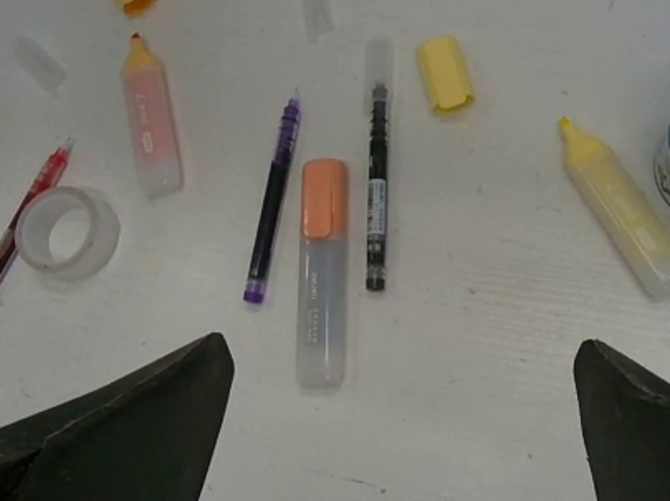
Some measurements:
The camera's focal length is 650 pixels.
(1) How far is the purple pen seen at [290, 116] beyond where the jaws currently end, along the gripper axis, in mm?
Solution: 215
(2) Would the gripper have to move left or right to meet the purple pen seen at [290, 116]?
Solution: left
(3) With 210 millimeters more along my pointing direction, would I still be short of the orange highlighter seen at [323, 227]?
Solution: No.
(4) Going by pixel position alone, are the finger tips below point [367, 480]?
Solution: No.
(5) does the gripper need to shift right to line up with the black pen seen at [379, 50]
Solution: No.
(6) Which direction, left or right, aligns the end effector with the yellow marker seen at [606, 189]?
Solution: right
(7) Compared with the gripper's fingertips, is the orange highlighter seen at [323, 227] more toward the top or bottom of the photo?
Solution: Top.
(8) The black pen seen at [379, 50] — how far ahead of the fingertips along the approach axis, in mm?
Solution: 249
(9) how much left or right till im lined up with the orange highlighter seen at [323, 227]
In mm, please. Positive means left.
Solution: 49
